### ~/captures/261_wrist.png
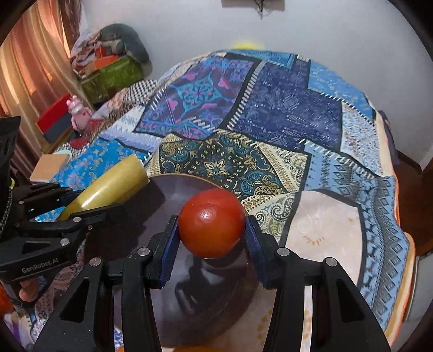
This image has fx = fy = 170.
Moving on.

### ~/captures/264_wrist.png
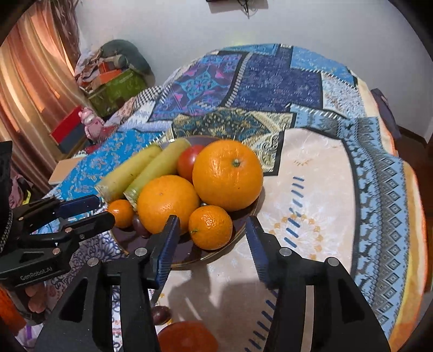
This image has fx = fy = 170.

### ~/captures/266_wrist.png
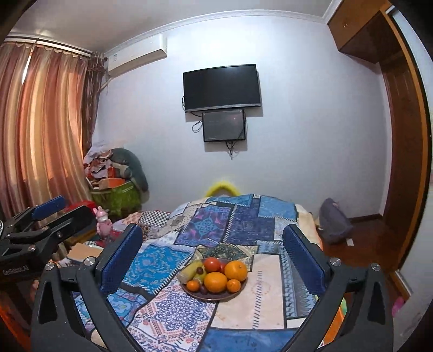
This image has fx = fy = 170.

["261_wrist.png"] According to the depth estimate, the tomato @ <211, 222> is 98 mm from the camera.
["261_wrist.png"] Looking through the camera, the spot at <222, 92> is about 326 mm away.
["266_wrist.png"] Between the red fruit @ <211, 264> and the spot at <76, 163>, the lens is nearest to the red fruit @ <211, 264>.
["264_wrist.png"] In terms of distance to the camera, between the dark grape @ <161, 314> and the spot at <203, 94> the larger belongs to the spot at <203, 94>.
